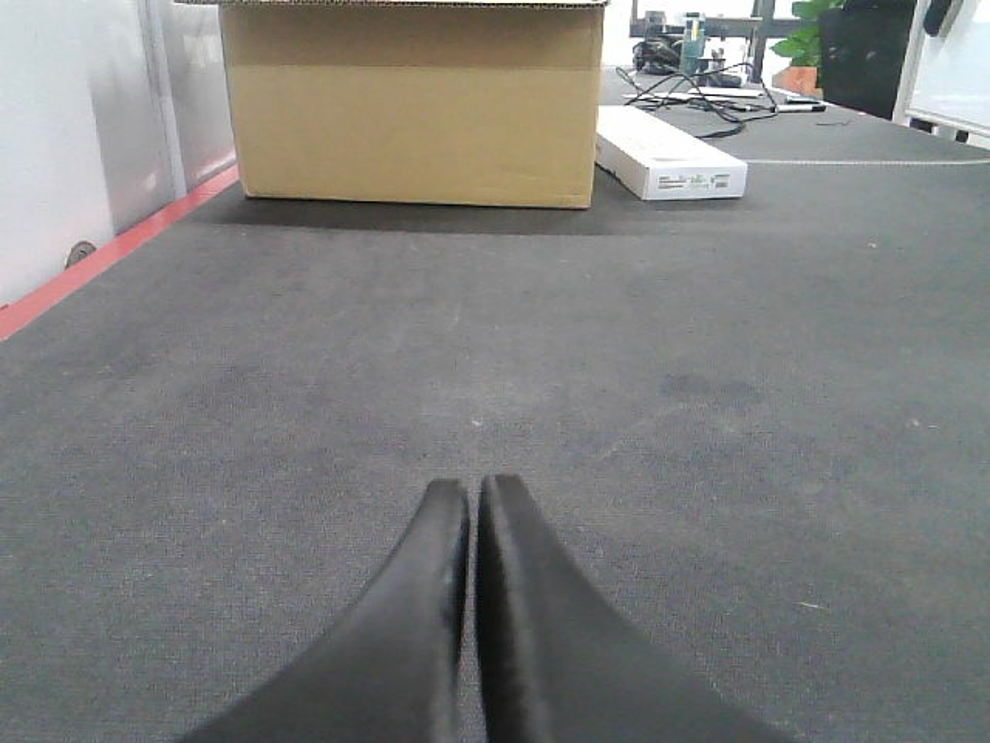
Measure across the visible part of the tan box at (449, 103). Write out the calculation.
True size ≈ 44.9 cm
Endpoints: (231, 103), (596, 103)
Size in the image = 596 - 231 = 365 px
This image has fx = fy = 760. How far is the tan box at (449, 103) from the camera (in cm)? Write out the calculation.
Depth = focal length · true size / size in the image = 760 · 44.9 / 365 = 93.5 cm
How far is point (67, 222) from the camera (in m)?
0.817
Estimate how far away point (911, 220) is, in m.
0.951
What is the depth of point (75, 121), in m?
0.832
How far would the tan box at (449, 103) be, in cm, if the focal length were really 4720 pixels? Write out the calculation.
Depth = focal length · true size / size in the image = 4720 · 44.9 / 365 = 580.6 cm
